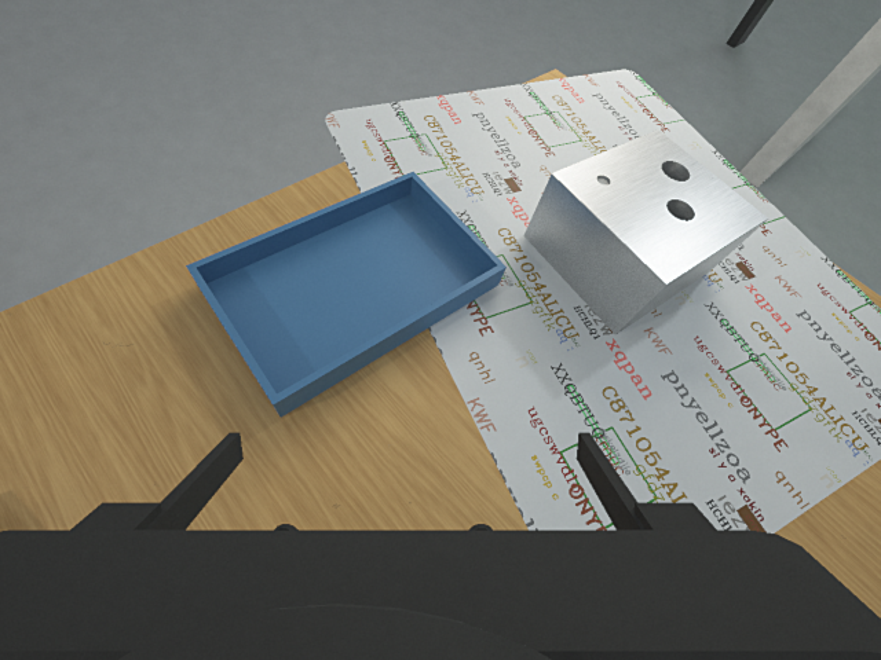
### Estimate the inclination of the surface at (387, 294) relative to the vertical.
90 deg

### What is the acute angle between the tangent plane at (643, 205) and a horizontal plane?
0 deg

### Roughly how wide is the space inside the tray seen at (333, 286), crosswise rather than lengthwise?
5 in

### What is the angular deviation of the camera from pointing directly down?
31 deg

